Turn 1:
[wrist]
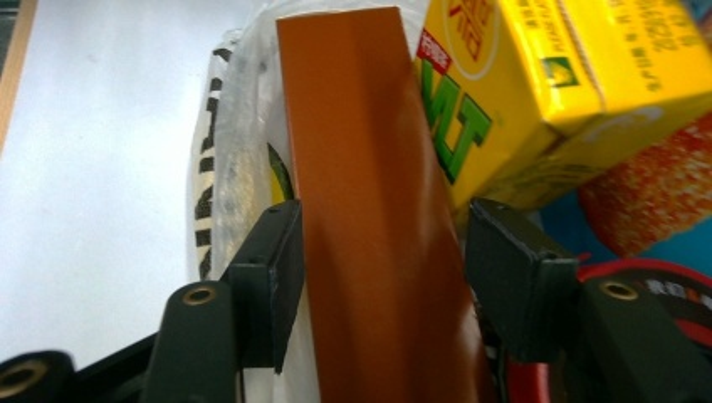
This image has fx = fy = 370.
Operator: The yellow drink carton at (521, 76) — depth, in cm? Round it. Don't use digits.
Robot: Seven centimetres
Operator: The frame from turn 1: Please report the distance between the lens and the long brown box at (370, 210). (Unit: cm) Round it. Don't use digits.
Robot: Eleven centimetres
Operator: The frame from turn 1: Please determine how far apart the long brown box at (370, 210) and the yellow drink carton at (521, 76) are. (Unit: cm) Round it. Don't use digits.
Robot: Six centimetres
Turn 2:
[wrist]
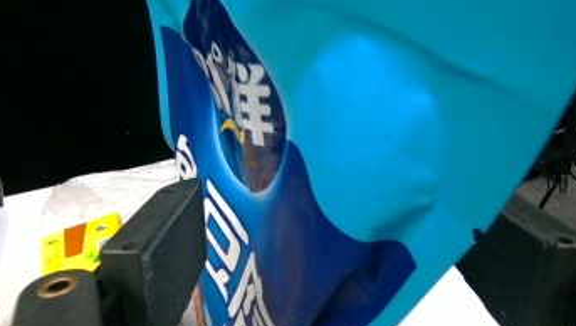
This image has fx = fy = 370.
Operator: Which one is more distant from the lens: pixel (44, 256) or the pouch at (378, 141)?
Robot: Pixel (44, 256)
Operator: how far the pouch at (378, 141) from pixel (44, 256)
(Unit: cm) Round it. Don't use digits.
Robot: Nineteen centimetres
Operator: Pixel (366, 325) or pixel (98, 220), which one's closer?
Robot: Pixel (366, 325)
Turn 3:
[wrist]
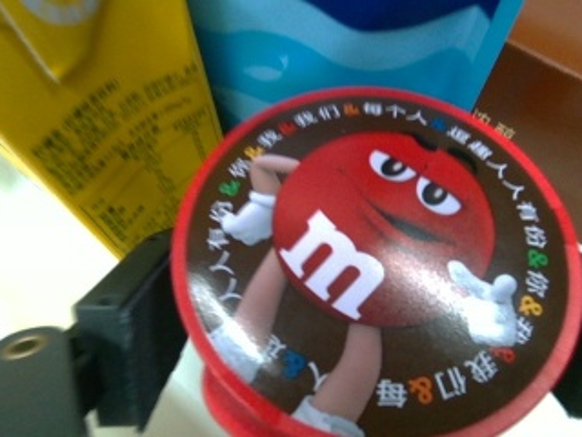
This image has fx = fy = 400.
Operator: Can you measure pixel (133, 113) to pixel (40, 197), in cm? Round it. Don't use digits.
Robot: Ten centimetres
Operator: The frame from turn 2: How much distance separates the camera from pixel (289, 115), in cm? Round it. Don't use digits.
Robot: Eight centimetres
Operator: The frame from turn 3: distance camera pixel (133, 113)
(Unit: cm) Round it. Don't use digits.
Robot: Nine centimetres
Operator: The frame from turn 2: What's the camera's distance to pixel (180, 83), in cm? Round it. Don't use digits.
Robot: Seventeen centimetres
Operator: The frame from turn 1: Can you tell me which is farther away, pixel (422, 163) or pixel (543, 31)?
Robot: Pixel (422, 163)
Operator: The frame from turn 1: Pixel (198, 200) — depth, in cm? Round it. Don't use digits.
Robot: Thirteen centimetres
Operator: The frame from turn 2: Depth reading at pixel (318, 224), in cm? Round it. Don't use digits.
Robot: Seven centimetres
